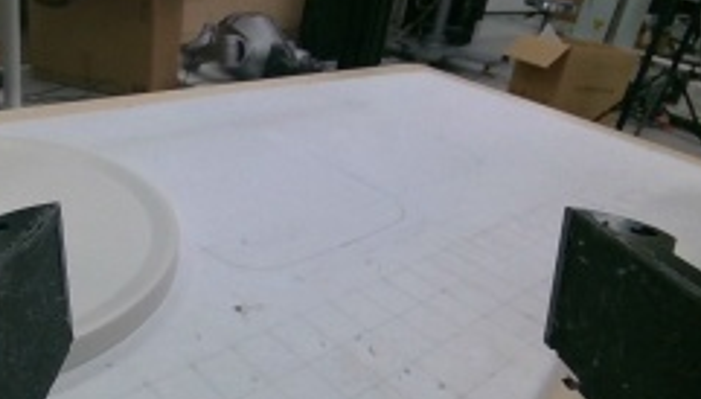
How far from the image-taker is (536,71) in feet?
9.686

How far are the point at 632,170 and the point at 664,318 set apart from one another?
0.520 metres

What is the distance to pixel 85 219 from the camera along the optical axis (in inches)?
11.40

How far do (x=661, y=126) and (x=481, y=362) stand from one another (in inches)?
138.17

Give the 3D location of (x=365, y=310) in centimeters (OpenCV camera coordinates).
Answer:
(0.5, 5.1, 29.3)

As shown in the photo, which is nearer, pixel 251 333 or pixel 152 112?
pixel 251 333

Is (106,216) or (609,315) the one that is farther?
(106,216)

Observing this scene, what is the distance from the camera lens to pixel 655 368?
0.272ft

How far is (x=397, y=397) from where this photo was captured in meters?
0.246

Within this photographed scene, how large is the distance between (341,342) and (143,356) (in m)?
0.083

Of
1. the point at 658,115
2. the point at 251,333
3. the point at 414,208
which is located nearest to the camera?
the point at 251,333

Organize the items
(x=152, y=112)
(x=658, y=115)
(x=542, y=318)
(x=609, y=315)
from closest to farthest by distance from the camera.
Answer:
1. (x=609, y=315)
2. (x=542, y=318)
3. (x=152, y=112)
4. (x=658, y=115)

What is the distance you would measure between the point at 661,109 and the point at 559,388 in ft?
11.583

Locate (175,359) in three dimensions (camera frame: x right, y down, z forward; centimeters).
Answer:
(-6.7, 6.1, 23.4)

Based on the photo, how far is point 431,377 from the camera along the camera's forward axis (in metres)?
0.262

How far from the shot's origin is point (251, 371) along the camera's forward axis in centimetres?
23.9

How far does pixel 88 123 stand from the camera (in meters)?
0.420

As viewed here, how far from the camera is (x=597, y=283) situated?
9.5 cm

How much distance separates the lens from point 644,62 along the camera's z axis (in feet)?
9.892

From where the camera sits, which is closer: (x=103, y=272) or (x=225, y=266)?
(x=103, y=272)

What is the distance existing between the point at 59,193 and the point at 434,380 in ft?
0.663

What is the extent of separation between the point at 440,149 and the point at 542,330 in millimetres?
231

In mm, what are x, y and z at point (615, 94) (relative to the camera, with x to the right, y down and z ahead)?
(1164, -469, 3064)
